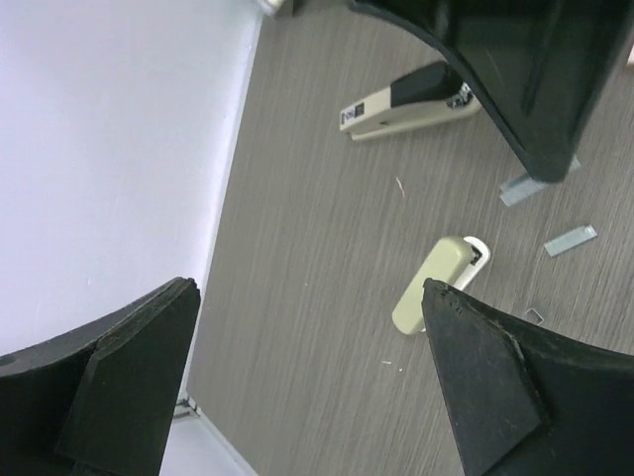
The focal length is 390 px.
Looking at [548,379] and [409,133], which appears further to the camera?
[409,133]

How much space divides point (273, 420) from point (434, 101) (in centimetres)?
43.7

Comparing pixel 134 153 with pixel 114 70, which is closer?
pixel 114 70

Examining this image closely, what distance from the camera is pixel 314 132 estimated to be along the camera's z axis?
0.506m

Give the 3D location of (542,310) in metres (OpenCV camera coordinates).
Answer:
(0.181, 0.057, 0.311)

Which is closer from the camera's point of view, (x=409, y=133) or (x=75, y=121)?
(x=409, y=133)

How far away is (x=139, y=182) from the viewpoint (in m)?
0.568

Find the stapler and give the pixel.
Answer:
(430,271)

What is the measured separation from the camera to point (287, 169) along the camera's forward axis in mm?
538

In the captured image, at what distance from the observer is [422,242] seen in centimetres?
38.9

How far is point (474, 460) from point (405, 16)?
15.4cm

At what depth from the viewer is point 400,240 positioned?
0.407 m

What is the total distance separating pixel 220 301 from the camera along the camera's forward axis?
2.058ft

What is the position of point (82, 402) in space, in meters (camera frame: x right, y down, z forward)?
(-0.046, 0.032, 0.075)

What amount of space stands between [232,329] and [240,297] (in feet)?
0.173

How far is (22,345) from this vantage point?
1.709ft

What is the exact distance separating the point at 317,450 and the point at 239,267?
0.278 meters

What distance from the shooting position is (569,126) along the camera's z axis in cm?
16.0
